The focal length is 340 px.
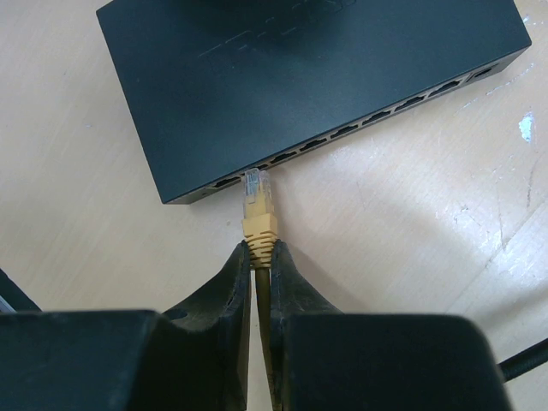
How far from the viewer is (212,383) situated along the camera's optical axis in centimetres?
5.6

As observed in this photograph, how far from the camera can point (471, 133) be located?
5.76 inches

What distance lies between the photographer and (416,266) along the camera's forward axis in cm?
15.1

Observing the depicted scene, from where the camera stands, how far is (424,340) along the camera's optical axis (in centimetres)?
3.2

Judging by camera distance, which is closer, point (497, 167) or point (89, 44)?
point (497, 167)

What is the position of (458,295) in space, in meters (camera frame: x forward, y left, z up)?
(0.148, -0.080, -0.039)

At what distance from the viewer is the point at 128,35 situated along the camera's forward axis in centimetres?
15.5

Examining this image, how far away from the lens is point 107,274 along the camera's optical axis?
0.18 meters

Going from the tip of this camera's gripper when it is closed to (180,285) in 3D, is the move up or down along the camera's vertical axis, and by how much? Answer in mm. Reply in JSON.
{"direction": "down", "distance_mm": 21}

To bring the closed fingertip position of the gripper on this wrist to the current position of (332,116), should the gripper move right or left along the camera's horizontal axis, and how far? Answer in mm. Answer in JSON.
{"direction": "right", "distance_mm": 28}

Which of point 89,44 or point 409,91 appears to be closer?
point 409,91

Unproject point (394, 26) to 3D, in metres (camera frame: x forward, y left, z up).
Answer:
(0.130, -0.046, 0.070)

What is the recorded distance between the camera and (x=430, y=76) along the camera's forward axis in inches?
5.03

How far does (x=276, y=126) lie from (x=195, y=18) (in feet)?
0.20

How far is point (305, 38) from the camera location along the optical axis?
137mm

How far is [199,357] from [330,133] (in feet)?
0.36

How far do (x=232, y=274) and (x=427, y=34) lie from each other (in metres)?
0.12

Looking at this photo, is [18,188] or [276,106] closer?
[276,106]

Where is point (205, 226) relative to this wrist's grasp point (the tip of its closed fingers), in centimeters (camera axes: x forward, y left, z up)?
(2.3, 3.0, 1.0)

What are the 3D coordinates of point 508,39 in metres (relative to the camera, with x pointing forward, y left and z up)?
(0.122, -0.085, 0.061)

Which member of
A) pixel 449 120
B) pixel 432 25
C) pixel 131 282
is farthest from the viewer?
pixel 131 282

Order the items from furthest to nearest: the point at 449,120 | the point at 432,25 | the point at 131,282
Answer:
the point at 131,282 > the point at 449,120 > the point at 432,25

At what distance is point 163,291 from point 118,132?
0.09m

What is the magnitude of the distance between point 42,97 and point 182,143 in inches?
4.32

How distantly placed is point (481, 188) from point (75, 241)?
0.21 metres

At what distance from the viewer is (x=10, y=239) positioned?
198 mm

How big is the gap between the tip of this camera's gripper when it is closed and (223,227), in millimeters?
31
